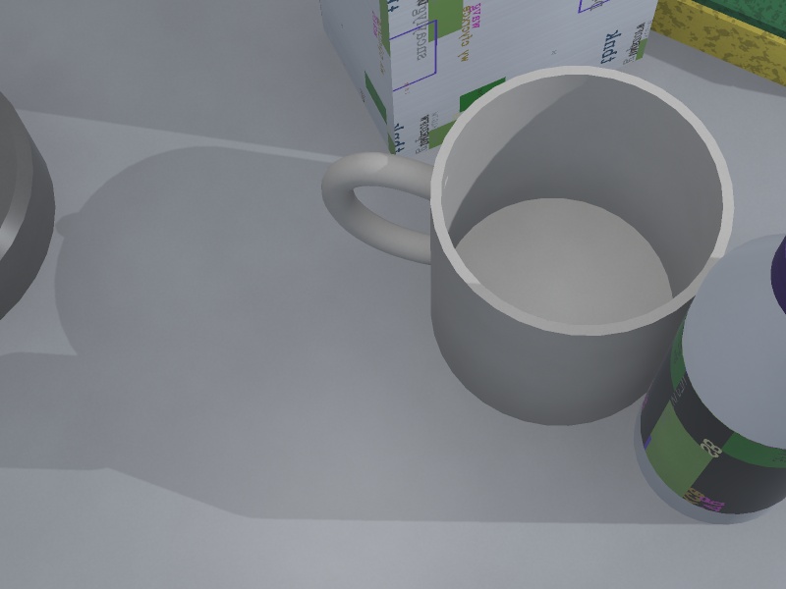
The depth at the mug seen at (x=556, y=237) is 17.2 in.
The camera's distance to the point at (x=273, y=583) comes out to 15.7 in.
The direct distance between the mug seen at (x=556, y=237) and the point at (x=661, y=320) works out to 3.9 in.
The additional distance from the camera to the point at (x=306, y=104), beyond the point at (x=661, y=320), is 4.8 in.
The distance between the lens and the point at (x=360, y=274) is 17.2 in.
